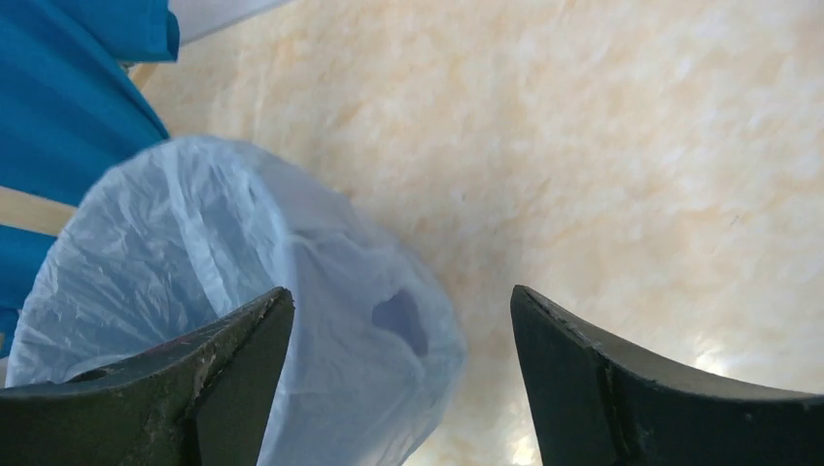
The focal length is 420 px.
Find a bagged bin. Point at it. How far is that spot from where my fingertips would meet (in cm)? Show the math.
Where the fingertips would meet: pixel (401, 294), depth ≈ 14.9 cm
Bagged bin: pixel (193, 252), depth ≈ 28.4 cm
Ahead = object depth - fingertip depth = 28.4 - 14.9 = 13.5 cm
Right of the fingertips ≈ -14.5 cm
Down from the fingertips ≈ -0.9 cm
Straight-line distance = √(ahead² + right² + down²) = √(13.5² + (-14.5)² + (-0.9)²) = 19.8 cm
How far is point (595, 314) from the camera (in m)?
0.392
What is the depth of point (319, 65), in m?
0.636
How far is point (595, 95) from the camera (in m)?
0.445
